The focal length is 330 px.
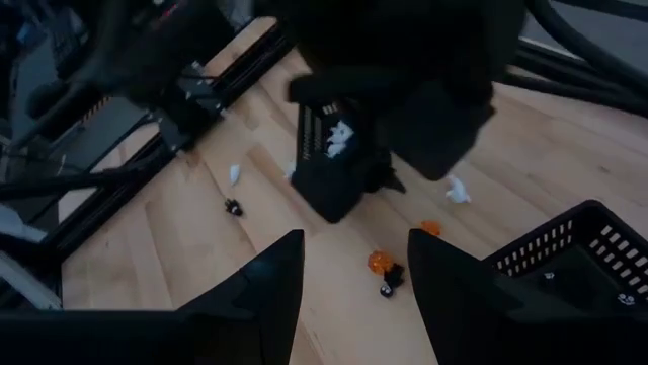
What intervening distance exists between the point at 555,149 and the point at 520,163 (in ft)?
0.112

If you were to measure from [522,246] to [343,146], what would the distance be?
0.161m

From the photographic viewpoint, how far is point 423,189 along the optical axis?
1.202ft

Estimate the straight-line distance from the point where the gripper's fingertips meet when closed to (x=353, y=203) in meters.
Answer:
0.152

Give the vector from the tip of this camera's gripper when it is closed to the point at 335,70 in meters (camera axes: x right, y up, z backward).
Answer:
(-0.006, 0.084, -0.084)

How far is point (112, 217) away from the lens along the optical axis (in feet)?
1.960

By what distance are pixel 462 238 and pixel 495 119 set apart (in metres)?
0.146

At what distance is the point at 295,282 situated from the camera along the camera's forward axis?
0.087m

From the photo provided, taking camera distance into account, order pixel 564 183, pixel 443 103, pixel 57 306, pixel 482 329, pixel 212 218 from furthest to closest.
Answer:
pixel 57 306, pixel 212 218, pixel 564 183, pixel 443 103, pixel 482 329

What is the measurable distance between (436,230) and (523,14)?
0.709 feet

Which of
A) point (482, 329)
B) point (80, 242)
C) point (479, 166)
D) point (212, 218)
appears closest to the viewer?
point (482, 329)

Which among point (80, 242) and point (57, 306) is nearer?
point (57, 306)

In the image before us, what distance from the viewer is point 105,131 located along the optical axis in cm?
267.8

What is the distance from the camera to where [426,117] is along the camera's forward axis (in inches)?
7.94

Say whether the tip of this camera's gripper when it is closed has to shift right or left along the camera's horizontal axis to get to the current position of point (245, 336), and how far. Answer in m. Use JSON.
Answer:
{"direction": "left", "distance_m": 0.023}

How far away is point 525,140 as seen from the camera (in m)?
0.343

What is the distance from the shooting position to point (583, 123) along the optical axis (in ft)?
1.070

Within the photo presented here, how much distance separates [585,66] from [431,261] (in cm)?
37.5

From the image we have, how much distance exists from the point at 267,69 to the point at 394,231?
40.4cm

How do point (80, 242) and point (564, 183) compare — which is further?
point (80, 242)

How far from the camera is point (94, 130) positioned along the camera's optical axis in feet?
9.093

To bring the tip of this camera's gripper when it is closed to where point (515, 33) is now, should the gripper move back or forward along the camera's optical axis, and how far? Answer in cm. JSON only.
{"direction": "forward", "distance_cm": 5.3}

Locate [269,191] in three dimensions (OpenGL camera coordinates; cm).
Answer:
(-8.0, -1.1, -46.3)

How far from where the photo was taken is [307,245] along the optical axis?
0.396 m

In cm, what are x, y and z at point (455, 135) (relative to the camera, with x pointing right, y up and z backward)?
(8.0, 3.0, -20.6)

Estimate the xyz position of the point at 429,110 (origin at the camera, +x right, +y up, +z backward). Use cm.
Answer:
(6.2, 4.4, -19.9)

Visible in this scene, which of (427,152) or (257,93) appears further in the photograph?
(257,93)
